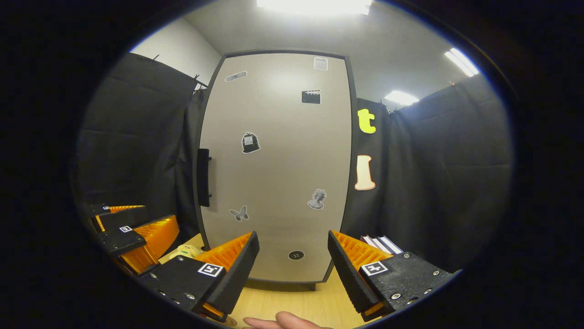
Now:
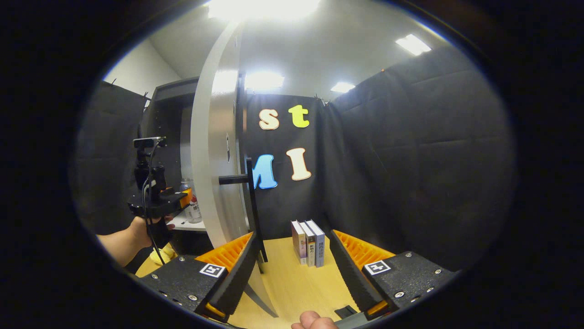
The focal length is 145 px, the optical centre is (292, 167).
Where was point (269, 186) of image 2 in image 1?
hidden
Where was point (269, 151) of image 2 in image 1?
hidden
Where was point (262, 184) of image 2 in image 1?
hidden
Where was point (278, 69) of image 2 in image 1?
hidden
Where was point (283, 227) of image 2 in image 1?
hidden
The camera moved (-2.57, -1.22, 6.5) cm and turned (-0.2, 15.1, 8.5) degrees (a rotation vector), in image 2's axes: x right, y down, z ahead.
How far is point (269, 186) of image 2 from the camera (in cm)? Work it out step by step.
Same point in image 1: hidden, so can't triangulate
Estimated depth ~ 109.7 cm
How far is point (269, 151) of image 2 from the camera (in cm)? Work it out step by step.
Same point in image 1: hidden, so can't triangulate
Estimated depth ~ 119.1 cm
